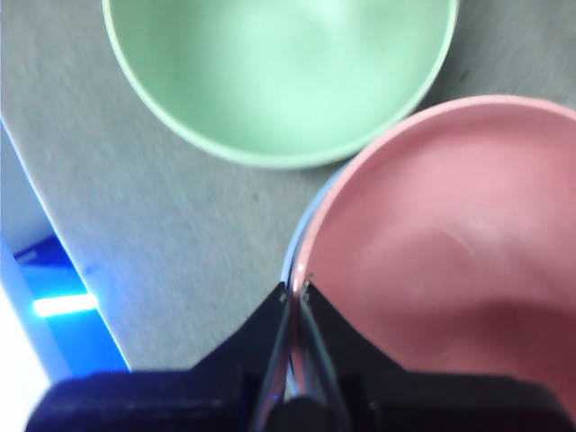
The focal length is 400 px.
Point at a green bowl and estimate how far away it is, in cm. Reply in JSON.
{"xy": [278, 71], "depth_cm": 23.8}
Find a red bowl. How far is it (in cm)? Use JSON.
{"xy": [449, 235], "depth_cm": 17.6}
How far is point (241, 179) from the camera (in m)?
0.24
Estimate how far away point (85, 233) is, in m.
0.23
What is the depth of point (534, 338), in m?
0.17
